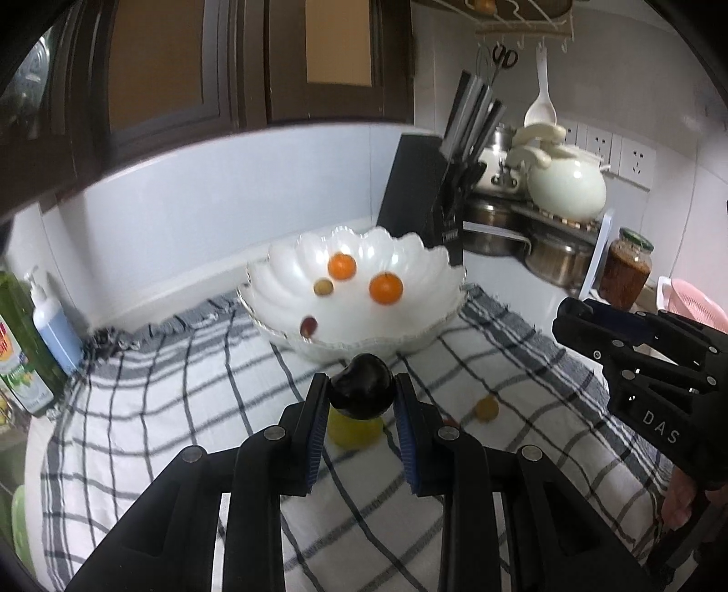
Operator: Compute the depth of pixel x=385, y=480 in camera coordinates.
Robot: 0.199 m
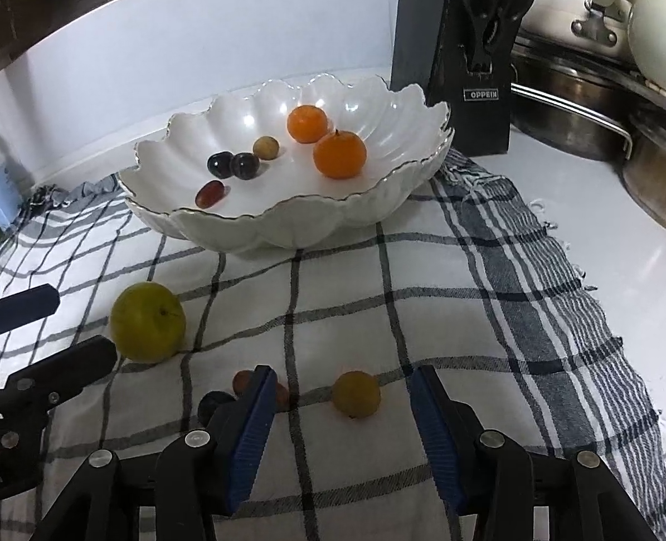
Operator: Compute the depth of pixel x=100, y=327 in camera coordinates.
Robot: 0.215 m
